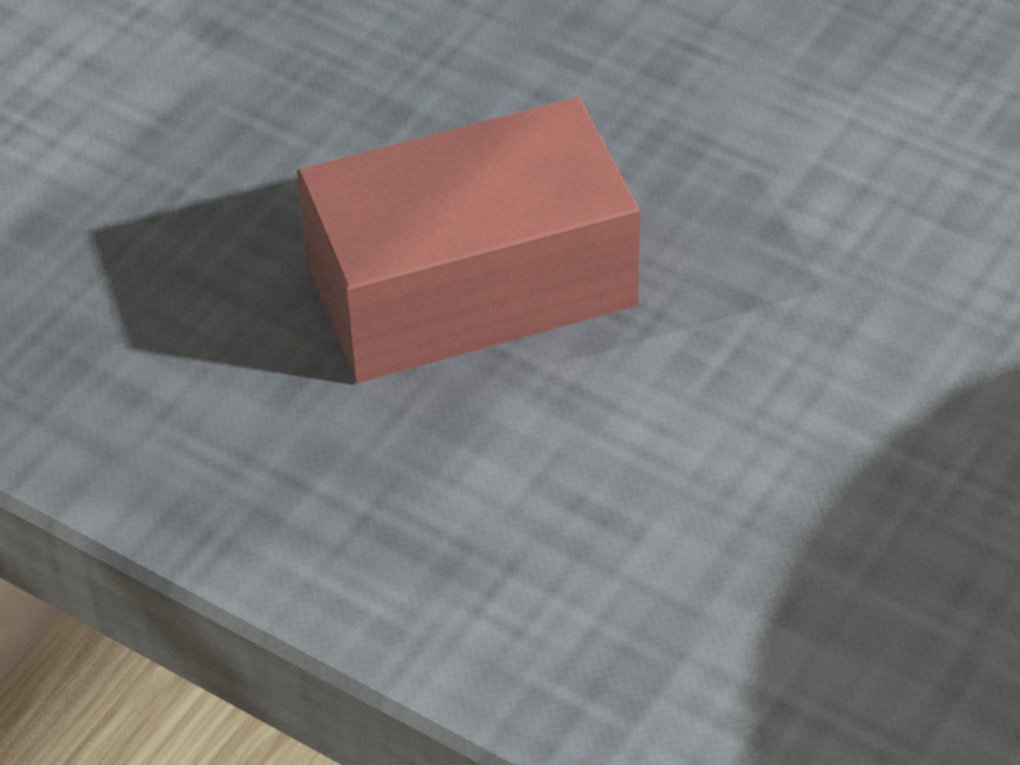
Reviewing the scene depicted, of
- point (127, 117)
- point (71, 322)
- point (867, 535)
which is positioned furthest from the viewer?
point (127, 117)

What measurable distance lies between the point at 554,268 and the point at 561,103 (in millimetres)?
36

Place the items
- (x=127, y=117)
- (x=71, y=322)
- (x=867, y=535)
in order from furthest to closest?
(x=127, y=117) > (x=71, y=322) > (x=867, y=535)

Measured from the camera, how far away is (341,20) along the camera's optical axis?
59.9cm

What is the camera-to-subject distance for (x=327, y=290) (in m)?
0.53

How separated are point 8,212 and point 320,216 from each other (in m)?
0.08

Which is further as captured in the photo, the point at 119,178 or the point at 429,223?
the point at 119,178

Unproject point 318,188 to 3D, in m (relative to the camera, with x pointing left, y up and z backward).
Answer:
(0.036, 0.037, -0.527)

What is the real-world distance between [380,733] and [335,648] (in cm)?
1.7

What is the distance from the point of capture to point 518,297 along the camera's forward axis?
0.53m

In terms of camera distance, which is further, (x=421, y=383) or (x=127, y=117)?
(x=127, y=117)

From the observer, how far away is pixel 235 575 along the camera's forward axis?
502 mm

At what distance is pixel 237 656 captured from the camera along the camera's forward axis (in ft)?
1.65

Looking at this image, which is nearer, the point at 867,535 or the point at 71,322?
the point at 867,535

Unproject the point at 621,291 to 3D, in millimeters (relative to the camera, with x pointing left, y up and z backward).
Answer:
(-22, 17, -537)

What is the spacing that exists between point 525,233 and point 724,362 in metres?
0.05

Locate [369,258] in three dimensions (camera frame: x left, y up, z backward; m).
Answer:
(0.026, 0.023, -0.515)

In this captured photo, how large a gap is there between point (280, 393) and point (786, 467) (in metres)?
0.10

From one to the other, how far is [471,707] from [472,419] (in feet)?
0.21

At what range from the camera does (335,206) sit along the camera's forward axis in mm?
524

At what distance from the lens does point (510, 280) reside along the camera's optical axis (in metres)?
0.52

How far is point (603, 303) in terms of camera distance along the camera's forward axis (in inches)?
21.18

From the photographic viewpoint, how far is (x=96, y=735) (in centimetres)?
161.3
